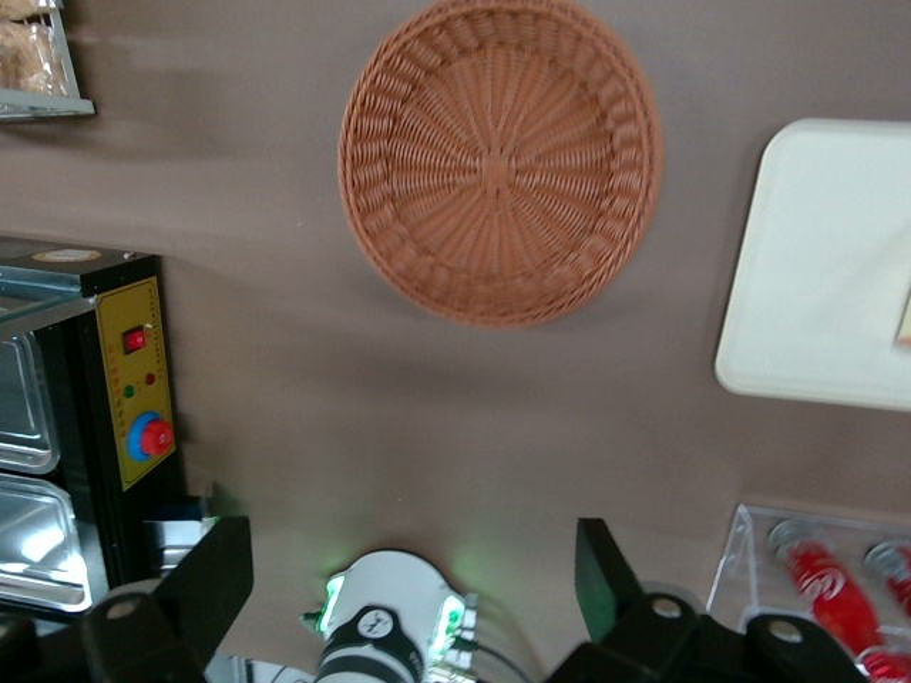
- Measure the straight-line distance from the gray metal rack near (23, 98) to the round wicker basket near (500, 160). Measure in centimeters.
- The direct distance between the gray metal rack near (23, 98) and the round wicker basket near (500, 160) works out to 45.4 cm.
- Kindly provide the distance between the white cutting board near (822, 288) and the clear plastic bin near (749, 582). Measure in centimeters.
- Straight-line distance, the white cutting board near (822, 288) to the clear plastic bin near (749, 582): 36.0 cm.
